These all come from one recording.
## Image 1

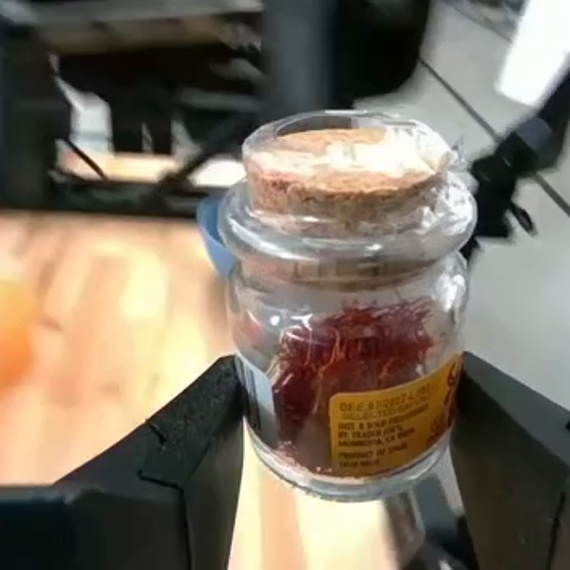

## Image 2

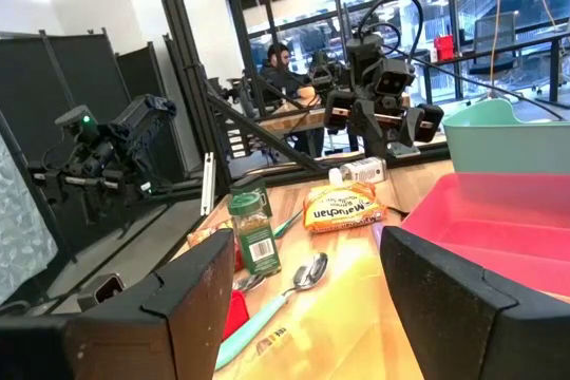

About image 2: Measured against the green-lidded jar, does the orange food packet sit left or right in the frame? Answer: Right.
